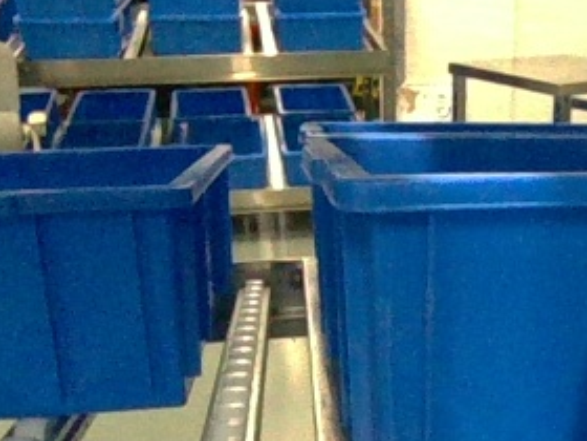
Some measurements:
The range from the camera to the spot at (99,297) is 25.2 inches.
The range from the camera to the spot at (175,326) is 25.6 inches.
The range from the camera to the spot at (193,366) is 26.9 inches.
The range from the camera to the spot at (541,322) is 15.2 inches.
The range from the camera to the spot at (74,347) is 25.5 inches.
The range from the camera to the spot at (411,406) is 15.4 inches.
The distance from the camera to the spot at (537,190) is 14.4 inches.
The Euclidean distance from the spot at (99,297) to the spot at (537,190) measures 14.7 inches.
